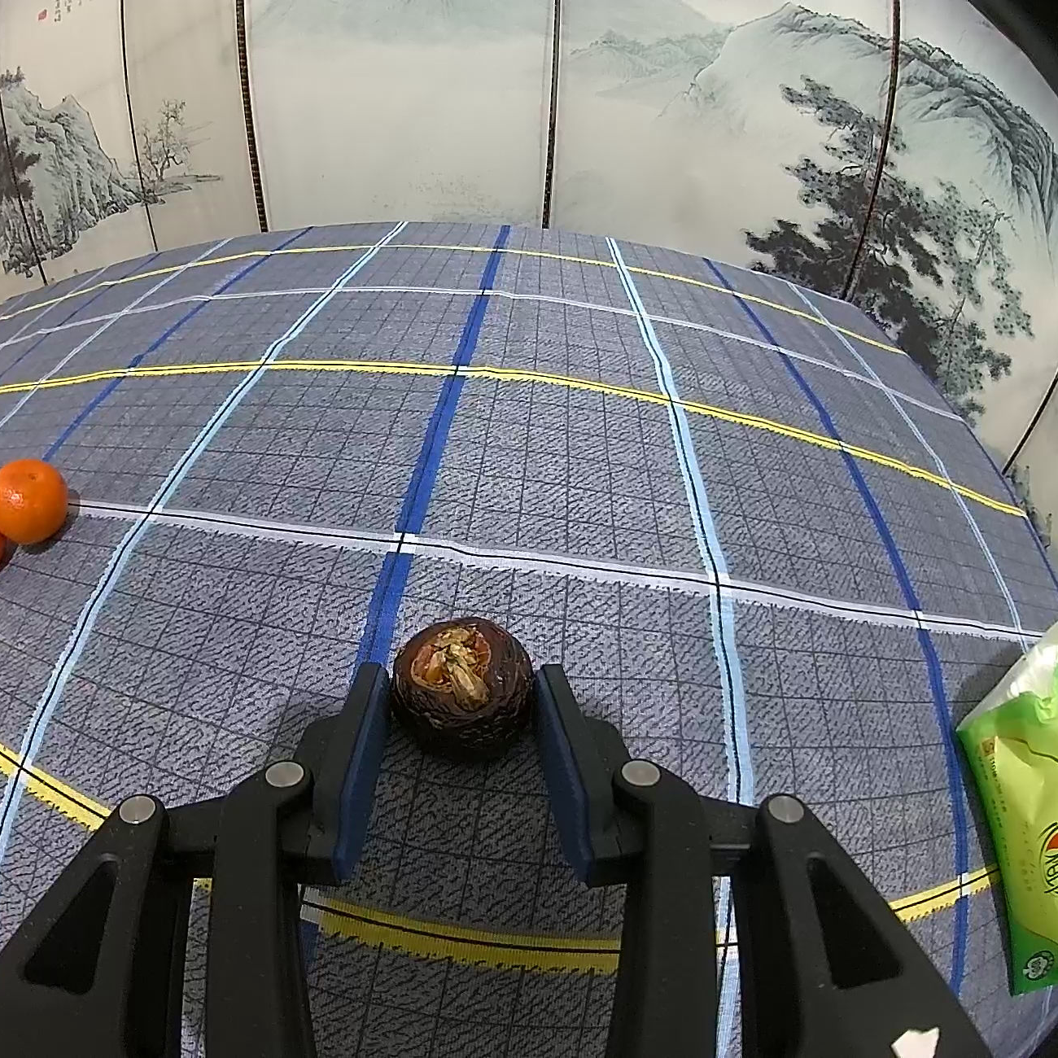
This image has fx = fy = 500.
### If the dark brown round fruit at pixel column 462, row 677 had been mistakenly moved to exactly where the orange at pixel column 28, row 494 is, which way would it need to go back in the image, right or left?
Right.

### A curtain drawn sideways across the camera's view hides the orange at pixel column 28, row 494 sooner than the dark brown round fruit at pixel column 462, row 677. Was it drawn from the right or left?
Left.

